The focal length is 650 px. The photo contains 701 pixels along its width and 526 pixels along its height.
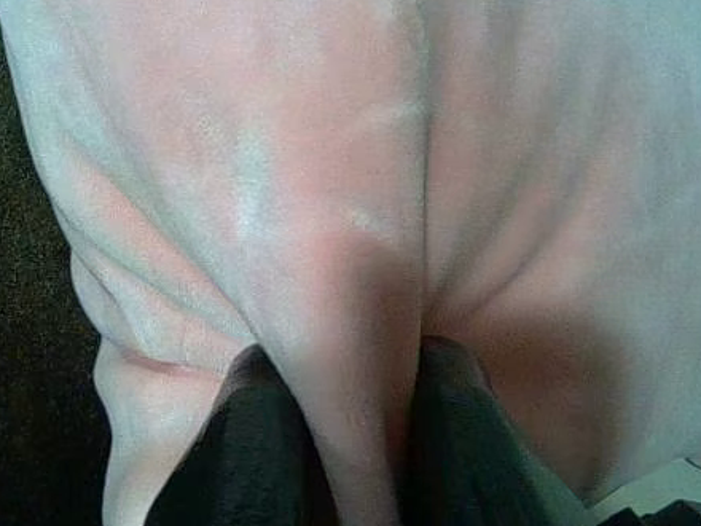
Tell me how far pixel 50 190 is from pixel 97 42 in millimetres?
42

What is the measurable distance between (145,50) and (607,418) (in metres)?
0.104

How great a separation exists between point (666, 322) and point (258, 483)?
0.102m

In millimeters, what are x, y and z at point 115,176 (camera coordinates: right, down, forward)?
(-36, -13, 99)

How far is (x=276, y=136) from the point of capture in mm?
75

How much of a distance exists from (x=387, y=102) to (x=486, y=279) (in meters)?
0.035

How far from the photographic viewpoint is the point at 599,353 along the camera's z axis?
0.397ft

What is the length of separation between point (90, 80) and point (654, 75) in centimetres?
9.8

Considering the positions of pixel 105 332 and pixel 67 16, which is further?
pixel 105 332

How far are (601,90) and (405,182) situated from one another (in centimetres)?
5.4

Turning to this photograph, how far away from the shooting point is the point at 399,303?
7.4 centimetres

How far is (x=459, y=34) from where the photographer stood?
0.290ft

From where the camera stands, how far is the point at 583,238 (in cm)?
11.2

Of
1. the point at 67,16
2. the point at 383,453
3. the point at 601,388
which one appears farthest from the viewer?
the point at 601,388

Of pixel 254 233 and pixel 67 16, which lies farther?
pixel 67 16

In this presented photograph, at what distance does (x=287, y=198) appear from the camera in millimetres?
73

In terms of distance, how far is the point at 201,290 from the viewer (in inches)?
3.64

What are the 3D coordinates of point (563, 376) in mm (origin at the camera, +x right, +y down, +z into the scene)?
(37, 20, 117)

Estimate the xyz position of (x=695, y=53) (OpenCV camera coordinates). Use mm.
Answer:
(67, -41, 138)

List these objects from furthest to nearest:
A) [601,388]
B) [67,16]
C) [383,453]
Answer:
[601,388] > [67,16] > [383,453]

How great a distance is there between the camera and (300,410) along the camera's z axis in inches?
2.71

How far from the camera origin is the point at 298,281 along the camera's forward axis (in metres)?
0.071

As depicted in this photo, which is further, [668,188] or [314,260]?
[668,188]
